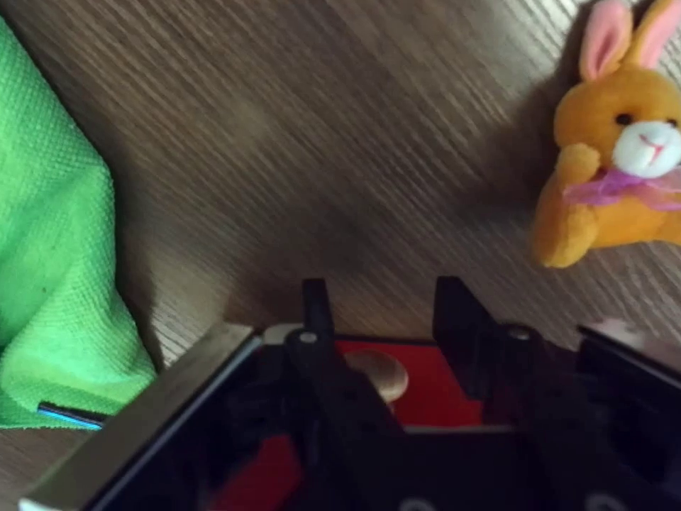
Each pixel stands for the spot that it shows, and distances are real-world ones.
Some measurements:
Please give distance of point (42, 115) from point (518, 105). Roughly is fine. 16 cm.
Can you tell how far point (560, 232) is from the camera? Roughly is fine. 17 cm.
Which of point (250, 218) or point (42, 115) is the shorter distance from the camera? Point (42, 115).
How far does point (420, 137) sit from point (274, 159)? Roughly is fine. 5 cm.
Estimate the camera's range to point (274, 159). Roughly is fine. 19 cm.
